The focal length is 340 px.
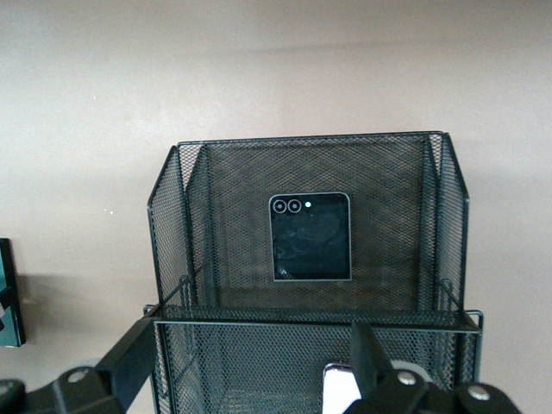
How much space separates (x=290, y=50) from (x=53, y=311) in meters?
0.46

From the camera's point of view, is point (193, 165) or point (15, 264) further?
point (15, 264)

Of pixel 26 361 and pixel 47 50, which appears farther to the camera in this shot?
pixel 26 361

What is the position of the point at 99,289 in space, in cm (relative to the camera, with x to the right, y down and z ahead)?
(-23.6, 10.7, 43.7)

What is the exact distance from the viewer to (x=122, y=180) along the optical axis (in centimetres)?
40.4

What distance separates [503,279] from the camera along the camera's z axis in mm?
361

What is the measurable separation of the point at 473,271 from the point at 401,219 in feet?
0.32

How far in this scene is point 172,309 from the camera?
0.888 feet

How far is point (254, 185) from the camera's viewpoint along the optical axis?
1.252 feet

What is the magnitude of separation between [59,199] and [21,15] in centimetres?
21.6

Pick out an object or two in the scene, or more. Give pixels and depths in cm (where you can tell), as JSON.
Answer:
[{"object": "black phone", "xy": [308, 249], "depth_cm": 30.2}, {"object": "lilac phone", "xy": [338, 390], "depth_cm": 25.8}, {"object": "black mesh basket", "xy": [310, 141]}]

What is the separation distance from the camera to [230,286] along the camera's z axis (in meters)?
0.41

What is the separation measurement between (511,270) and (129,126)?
1.504 feet

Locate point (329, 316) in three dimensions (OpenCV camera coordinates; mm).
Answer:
(39, 82, 253)

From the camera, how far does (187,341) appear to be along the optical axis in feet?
1.07

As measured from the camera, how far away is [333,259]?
0.987 ft

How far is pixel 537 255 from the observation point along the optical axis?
0.35 meters
